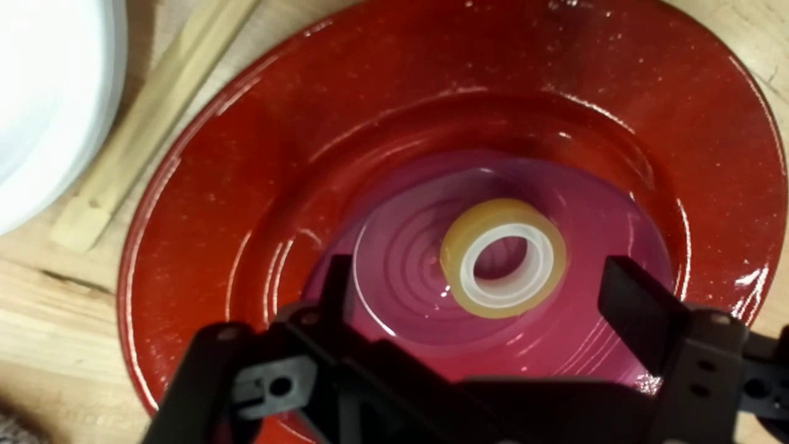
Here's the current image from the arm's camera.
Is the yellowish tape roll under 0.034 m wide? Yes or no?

No.

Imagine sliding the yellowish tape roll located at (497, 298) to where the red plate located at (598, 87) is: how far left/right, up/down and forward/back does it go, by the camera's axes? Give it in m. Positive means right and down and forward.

0.027, -0.075, -0.029

